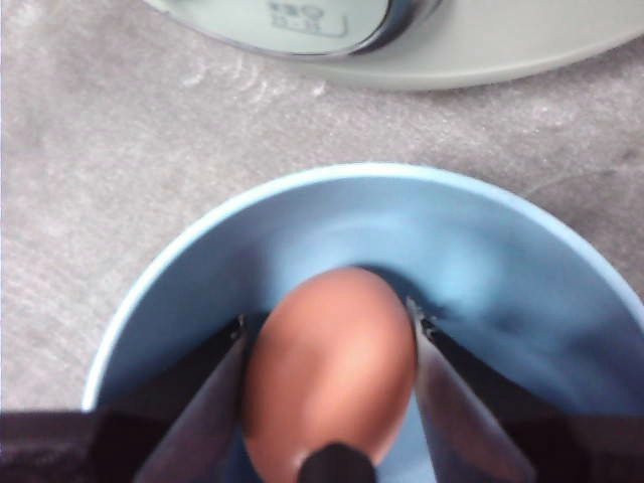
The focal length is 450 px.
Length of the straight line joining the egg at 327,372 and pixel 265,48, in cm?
8.2 cm

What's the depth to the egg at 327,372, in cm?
10.6 cm

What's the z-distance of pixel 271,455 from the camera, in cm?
10.5 cm

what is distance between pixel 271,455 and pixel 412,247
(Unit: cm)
6.3 cm

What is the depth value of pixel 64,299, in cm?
16.8 cm

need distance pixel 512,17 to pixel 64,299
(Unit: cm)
16.9 cm

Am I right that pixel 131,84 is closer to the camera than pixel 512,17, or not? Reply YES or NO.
NO

